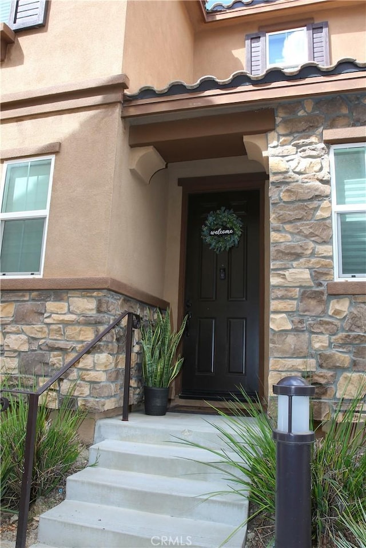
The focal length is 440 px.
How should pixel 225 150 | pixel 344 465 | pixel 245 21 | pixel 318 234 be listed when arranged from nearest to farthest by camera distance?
pixel 344 465
pixel 318 234
pixel 225 150
pixel 245 21

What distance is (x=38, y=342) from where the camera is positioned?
4105 millimetres

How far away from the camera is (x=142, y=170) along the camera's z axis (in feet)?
15.4

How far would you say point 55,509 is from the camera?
115 inches

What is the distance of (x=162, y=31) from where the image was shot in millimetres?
5703

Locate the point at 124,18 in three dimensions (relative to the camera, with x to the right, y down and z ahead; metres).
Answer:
(-0.61, -2.67, 4.59)

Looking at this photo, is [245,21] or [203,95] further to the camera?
[245,21]

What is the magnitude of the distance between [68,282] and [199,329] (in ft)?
6.10

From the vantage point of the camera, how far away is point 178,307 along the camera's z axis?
5363 millimetres

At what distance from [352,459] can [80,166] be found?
3439 millimetres

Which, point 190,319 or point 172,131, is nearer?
point 172,131

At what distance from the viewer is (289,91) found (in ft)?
13.0

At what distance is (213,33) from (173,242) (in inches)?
147

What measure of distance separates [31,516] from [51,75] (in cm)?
423

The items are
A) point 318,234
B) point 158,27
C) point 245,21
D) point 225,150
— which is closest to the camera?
point 318,234

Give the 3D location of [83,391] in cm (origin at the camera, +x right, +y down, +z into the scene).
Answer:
(-86, 102, 384)

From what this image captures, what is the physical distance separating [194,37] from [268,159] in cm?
402

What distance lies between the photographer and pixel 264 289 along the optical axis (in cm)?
508

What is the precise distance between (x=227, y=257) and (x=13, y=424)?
3095 millimetres

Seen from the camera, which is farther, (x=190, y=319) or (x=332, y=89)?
(x=190, y=319)

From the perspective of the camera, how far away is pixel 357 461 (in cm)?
274

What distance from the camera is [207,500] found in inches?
110

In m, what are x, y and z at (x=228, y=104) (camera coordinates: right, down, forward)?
(0.42, -1.58, 4.09)
